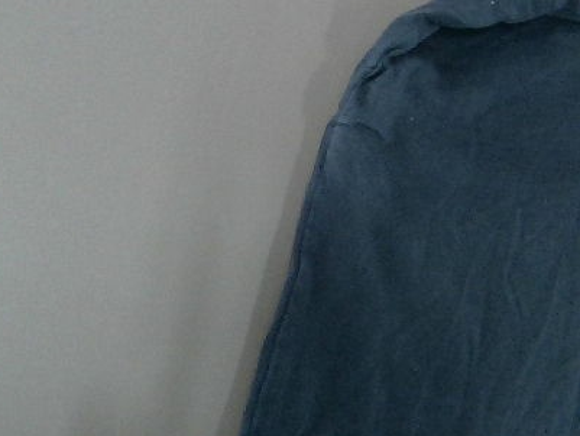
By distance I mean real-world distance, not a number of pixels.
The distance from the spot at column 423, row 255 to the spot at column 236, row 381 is 0.118 meters.
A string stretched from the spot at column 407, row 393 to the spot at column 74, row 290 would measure 0.166 meters.
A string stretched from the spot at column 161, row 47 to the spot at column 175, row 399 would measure 0.161 meters.
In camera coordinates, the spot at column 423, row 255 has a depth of 0.351 meters.
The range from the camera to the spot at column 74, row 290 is 0.284 meters.
